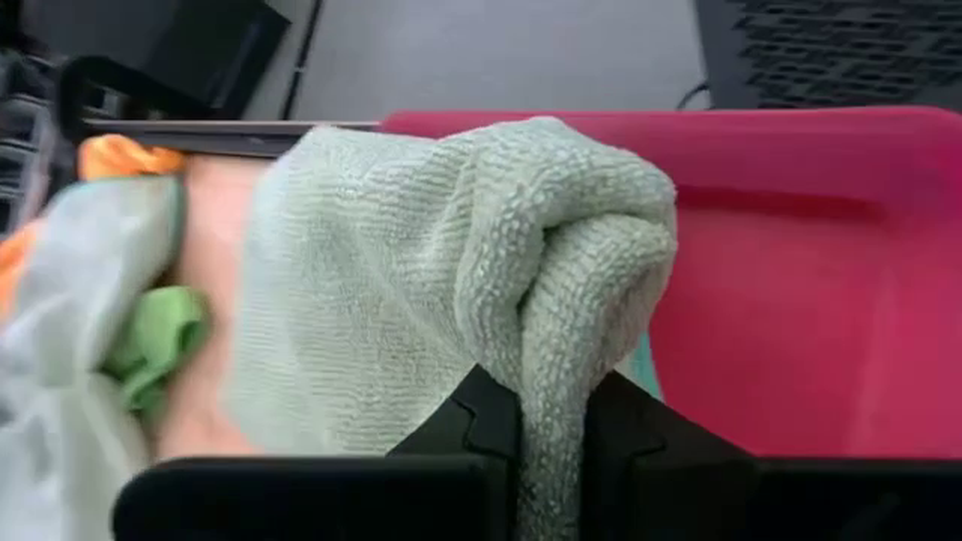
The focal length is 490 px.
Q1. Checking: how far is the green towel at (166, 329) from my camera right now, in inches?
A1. Approximately 13.5 inches.

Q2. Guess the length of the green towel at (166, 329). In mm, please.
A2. Looks like 94 millimetres.

